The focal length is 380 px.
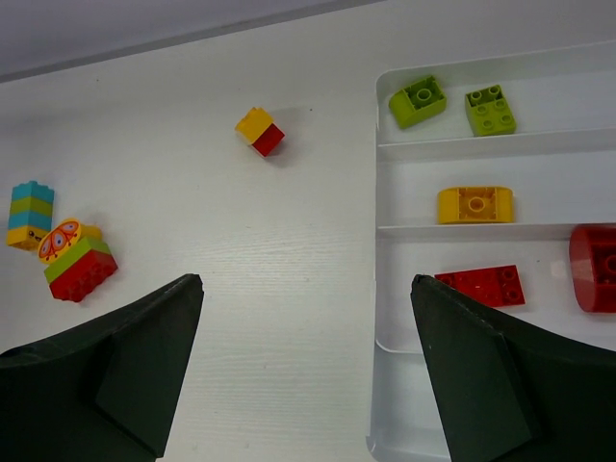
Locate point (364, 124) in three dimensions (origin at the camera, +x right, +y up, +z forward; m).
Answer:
(0.063, 0.110, 0.398)

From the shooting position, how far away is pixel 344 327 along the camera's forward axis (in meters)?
0.343

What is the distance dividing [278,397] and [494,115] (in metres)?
0.321

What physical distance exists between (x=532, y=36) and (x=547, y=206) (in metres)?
0.183

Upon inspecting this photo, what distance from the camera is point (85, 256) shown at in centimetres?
40.8

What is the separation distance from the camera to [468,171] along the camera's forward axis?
35.0 centimetres

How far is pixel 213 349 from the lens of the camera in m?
0.371

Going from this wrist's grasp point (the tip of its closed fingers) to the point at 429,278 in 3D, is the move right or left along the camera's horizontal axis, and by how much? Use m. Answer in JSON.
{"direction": "right", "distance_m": 0.044}

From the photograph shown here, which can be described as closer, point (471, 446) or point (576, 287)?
point (471, 446)

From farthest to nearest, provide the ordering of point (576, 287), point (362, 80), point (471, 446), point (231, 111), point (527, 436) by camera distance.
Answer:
point (231, 111)
point (362, 80)
point (576, 287)
point (471, 446)
point (527, 436)

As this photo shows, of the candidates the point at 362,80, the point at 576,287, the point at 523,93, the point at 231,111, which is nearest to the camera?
the point at 576,287

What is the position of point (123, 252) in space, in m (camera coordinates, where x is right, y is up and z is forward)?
(-0.208, -0.027, 0.434)

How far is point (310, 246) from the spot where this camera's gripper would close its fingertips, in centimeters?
22.6

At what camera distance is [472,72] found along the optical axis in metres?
0.360

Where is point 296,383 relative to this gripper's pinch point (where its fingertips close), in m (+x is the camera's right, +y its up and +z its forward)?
(-0.007, -0.118, 0.191)

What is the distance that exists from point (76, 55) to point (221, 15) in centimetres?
24.8

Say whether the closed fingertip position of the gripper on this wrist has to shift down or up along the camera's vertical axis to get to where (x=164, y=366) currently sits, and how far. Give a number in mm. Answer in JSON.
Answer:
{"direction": "down", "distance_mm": 20}

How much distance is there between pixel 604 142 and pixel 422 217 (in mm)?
166

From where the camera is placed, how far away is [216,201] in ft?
1.376

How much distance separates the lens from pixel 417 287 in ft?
0.463

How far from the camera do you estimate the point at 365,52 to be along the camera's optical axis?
424 mm

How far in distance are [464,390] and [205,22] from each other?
55.3cm

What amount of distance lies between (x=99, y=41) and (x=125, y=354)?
607 mm

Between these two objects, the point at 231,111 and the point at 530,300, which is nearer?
the point at 530,300

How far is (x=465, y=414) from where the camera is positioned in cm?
9.7

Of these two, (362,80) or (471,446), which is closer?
(471,446)

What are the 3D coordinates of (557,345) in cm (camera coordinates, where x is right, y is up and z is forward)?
(5.1, -2.3, 7.6)
